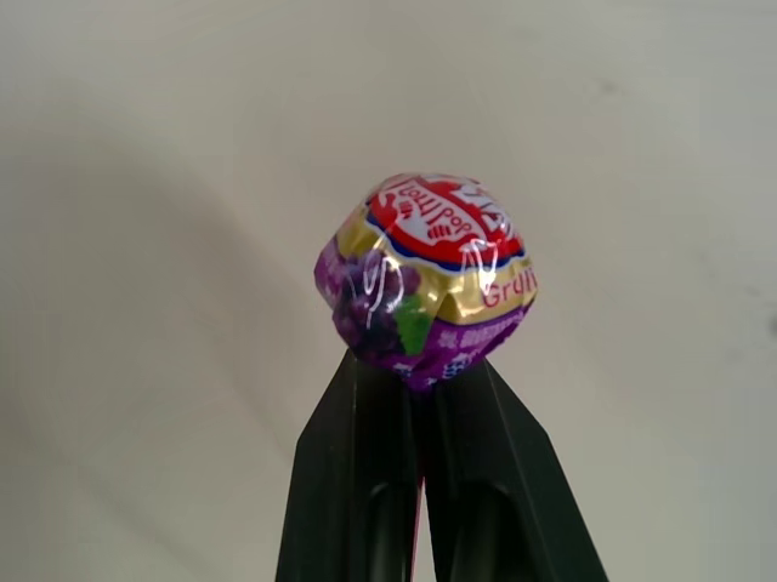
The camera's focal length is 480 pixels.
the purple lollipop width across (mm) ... 30
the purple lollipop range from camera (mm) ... 64
